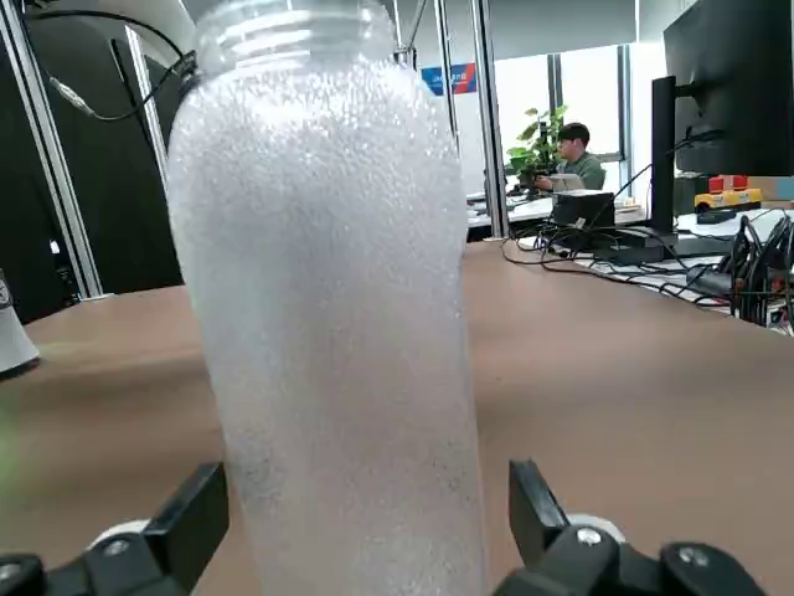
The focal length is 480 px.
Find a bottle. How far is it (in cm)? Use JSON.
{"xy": [318, 201], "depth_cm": 11.2}
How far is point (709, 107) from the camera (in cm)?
84.6
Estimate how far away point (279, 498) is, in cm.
13.5
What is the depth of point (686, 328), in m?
0.523
